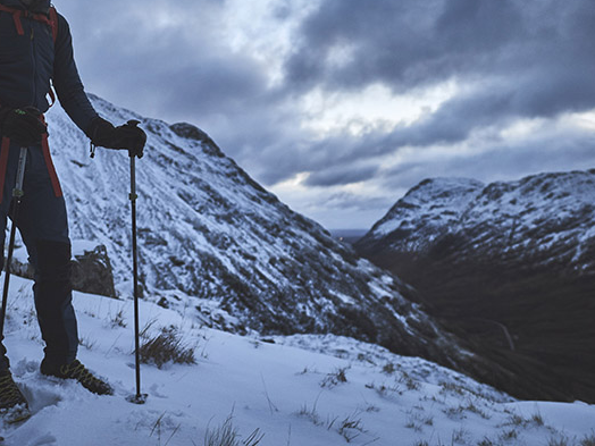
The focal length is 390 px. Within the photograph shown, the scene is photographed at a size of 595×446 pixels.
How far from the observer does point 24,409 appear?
220cm

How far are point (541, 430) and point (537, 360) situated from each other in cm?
7335

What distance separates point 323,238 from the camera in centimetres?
5897

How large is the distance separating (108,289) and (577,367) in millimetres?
77680

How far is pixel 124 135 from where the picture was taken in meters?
2.99

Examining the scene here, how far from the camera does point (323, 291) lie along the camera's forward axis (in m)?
40.9

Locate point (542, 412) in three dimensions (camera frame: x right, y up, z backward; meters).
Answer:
(4.00, -3.12, -7.78)

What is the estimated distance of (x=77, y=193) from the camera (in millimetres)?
26030

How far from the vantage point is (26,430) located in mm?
1974

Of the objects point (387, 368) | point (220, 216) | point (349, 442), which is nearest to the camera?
point (349, 442)

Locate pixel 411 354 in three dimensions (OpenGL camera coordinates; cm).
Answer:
(1055, -1252, -4231)

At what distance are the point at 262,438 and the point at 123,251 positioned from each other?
23.6m

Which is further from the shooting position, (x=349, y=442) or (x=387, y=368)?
(x=387, y=368)

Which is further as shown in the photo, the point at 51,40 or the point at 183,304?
the point at 183,304

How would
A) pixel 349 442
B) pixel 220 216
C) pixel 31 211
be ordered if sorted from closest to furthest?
pixel 31 211, pixel 349 442, pixel 220 216

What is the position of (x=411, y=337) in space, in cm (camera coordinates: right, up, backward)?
(1118, -1150, -4458)

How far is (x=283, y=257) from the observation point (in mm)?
42232

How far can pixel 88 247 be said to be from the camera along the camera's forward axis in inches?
402

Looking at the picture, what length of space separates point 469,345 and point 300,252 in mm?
25618

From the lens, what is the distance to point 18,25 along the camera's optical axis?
248 cm

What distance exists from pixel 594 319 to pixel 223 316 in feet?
312

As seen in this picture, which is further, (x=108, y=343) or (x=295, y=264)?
(x=295, y=264)

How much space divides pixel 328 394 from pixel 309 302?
3283cm
